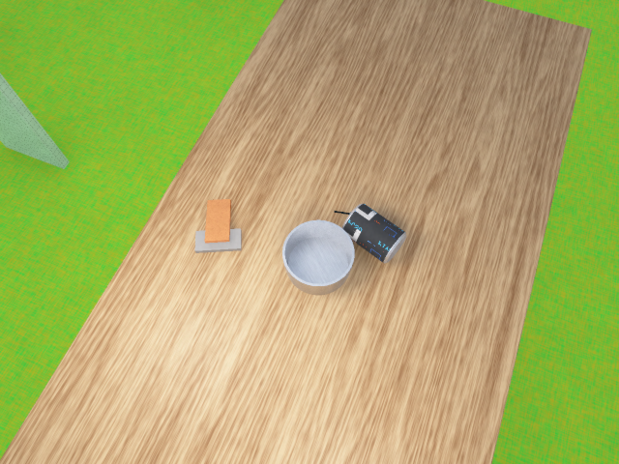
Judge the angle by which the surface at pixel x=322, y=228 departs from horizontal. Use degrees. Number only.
87

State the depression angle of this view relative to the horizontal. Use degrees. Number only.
64

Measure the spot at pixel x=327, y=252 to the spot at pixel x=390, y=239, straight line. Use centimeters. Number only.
13.7

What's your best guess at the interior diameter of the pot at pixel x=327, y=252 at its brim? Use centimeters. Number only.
12.7

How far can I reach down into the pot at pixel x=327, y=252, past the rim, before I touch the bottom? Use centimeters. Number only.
6.0

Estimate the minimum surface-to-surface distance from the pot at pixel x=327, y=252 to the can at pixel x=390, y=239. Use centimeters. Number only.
0.6

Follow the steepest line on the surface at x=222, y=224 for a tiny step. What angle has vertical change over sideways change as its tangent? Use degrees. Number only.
9

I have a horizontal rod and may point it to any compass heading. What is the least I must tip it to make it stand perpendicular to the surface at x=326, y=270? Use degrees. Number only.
90

